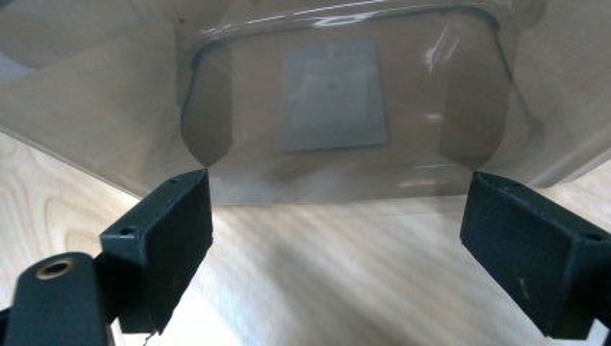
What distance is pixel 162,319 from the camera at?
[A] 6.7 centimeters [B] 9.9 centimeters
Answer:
[A]
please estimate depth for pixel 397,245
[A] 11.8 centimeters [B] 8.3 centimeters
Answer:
[A]
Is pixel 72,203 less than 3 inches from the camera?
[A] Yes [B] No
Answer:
[B]
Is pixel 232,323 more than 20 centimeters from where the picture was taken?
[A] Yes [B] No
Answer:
[B]
